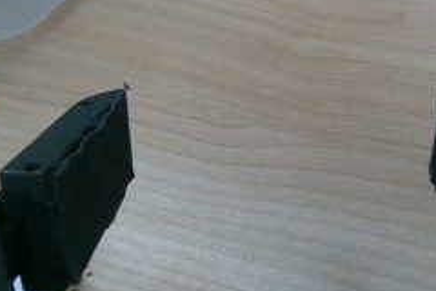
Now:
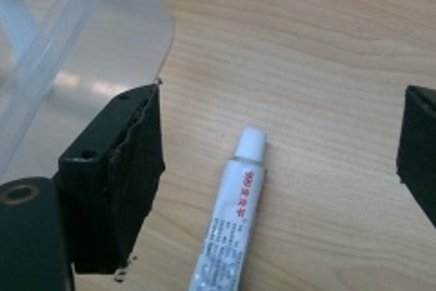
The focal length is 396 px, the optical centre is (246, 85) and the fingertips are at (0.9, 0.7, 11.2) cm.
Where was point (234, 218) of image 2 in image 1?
out of view
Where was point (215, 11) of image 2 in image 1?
[45, 97]
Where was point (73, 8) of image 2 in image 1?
out of view
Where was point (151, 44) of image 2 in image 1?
out of view
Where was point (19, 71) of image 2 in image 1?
out of view
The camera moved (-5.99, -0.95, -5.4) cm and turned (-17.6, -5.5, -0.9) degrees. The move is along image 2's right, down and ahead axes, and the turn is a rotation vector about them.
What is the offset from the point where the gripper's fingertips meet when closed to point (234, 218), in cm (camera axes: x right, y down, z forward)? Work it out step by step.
In image 1: out of view, so can't triangulate
Depth by eye ≈ 18.9 cm
Right of the camera = (x − centre x) × depth / focal length = (234 − 246) × 18.9 / 396 = -0.6 cm
Down from the camera = (y − centre y) × depth / focal length = (218 − 85) × 18.9 / 396 = 6.3 cm
From the fingertips = (right, down, depth) − fingertips = (-0.6, 6.3, 18.9) − (0.9, 0.7, 11.2) = (-1.5, 5.6, 7.7) cm
Between the fingers? no
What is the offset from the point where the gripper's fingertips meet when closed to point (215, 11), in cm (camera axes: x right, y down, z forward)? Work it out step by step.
In image 1: (45, 97)
Lens distortion: small
Corrected for the turn = (45, 97) rotated by (17.6, 5.5, 0.9) degrees = (85, -28)
Disparity in x = 85 − 215 = -130 px
Pixels from centre = 85 − 246 = -161 px
Depth = (focal length × move right − pixels from centre × move ahead) / disparity = (396 × (-5.99) − (-161) × (-5.4)) / (-130) = (-2372.04 − 869.4) / (-130) = -3241.44 / (-130) = 24.9 cm
Right of the camera = (x − centre x) × depth / focal length = (215 − 246) × 24.9 / 396 = -1.9 cm
Down from the camera = (y − centre y) × depth / focal length = (11 − 85) × 24.9 / 396 = -4.7 cm
From the fingertips = (right, down, depth) − fingertips = (-1.9, -4.7, 24.9) − (0.9, 0.7, 11.2) = (-2.8, -5.4, 13.7) cm
Between the fingers? no
